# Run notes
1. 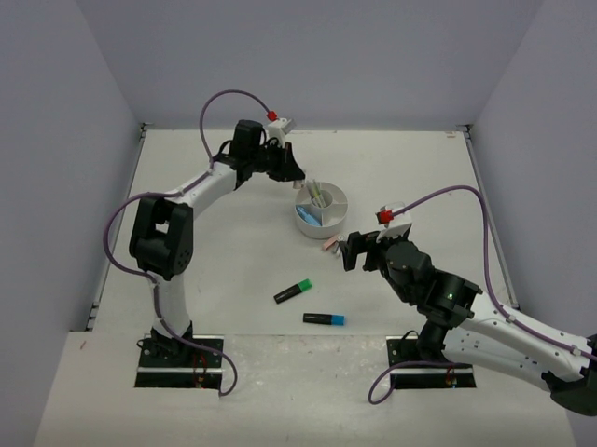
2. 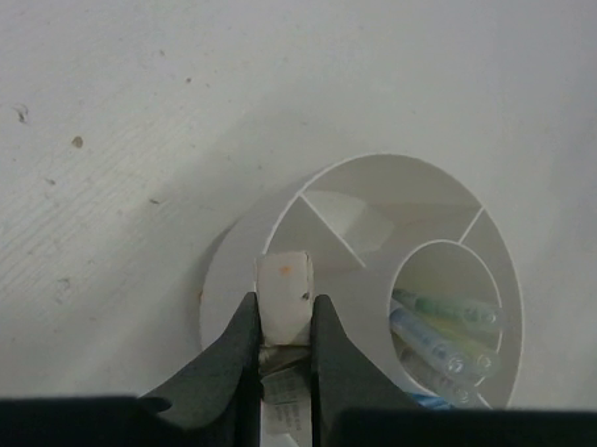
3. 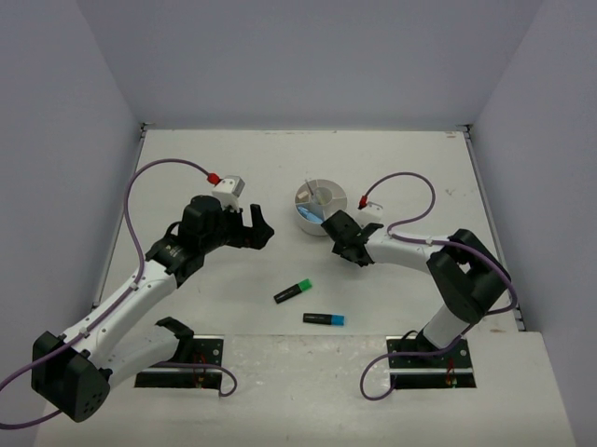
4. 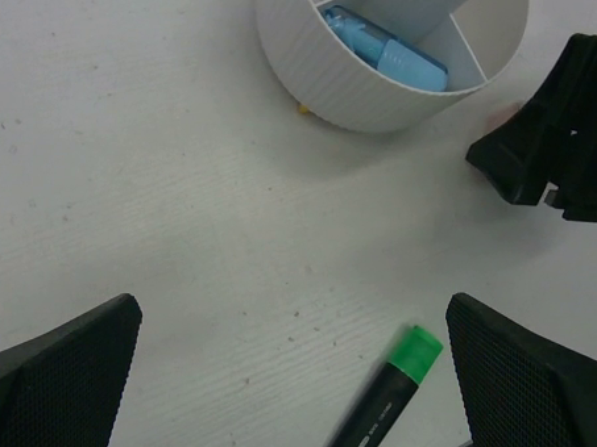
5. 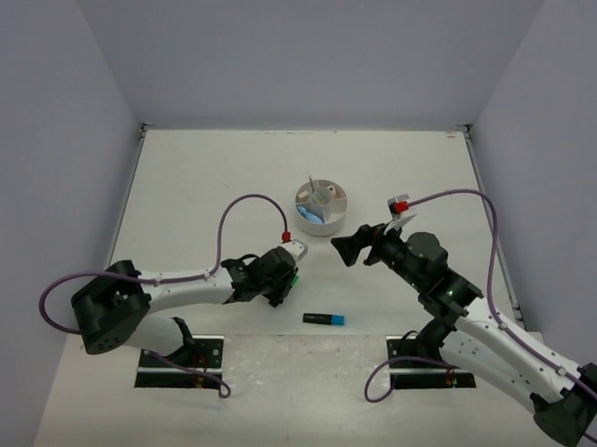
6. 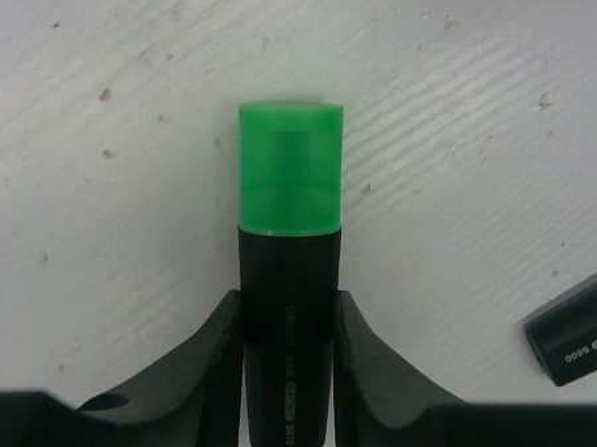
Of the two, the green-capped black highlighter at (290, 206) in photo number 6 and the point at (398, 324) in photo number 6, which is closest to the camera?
the green-capped black highlighter at (290, 206) in photo number 6
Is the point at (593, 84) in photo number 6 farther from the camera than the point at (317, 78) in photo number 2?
no
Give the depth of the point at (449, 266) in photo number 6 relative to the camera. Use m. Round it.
around 0.16 m
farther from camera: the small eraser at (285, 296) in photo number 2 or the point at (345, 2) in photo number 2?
the point at (345, 2) in photo number 2
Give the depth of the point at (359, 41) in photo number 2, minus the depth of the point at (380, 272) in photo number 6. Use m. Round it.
0.20 m
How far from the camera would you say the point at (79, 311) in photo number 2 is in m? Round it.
around 0.25 m
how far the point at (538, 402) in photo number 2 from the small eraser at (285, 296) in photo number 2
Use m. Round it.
around 0.34 m
